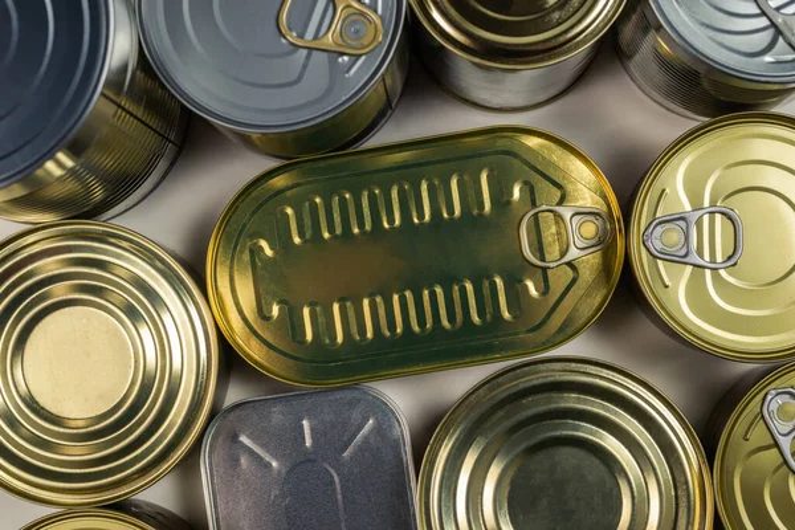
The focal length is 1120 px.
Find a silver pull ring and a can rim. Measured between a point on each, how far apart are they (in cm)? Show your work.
Silver pull ring: at (683, 240), depth ≈ 37.4 cm
Can rim: at (408, 145), depth ≈ 39.4 cm
Difference in the image plane ≈ 9.7 cm
Depth difference = 39.4 - 37.4 = 2.0 cm
Total distance = √(difference in the image plane² + depth difference²) = √(9.7² + 2.0²) = 9.9 cm
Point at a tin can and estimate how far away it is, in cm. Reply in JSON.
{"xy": [414, 255], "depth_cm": 39.4}
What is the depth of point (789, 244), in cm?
38.7
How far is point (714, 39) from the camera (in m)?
0.365
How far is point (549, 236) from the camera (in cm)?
38.9
